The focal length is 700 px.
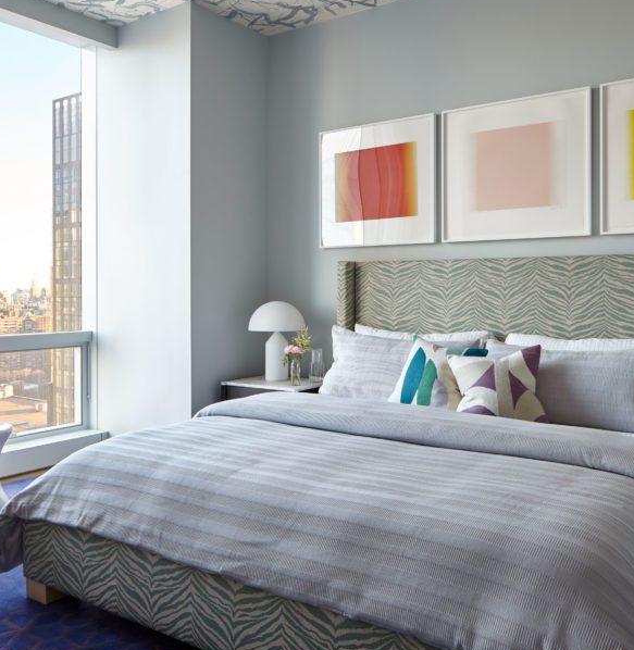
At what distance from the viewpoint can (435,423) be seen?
2.51 metres

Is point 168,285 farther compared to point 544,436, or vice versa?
point 168,285

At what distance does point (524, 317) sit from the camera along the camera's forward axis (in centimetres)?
367

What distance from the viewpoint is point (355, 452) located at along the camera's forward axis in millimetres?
2346

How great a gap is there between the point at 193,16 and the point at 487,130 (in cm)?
192

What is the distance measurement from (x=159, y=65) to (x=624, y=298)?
306cm

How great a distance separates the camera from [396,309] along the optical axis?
4.15 metres

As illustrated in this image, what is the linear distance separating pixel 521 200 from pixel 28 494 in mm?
2727

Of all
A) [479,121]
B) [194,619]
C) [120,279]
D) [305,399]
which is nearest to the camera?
[194,619]

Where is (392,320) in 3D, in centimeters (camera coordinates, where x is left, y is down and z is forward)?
(-45, -3, 417)

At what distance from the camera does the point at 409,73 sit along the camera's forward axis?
4112mm

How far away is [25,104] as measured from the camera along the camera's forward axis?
14.4 feet

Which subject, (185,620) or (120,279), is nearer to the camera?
(185,620)

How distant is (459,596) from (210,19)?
3.79m

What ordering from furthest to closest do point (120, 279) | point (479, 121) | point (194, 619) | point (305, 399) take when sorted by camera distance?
point (120, 279) → point (479, 121) → point (305, 399) → point (194, 619)

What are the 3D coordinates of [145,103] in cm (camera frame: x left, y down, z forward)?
(109, -141, 439)

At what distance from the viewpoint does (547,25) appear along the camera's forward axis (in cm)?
360

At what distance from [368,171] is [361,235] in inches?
15.8

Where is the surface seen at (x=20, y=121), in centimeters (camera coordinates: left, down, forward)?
(187, -129, 438)

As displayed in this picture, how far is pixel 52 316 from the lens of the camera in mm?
4601

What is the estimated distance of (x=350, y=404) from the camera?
111 inches

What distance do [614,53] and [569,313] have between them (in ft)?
4.39
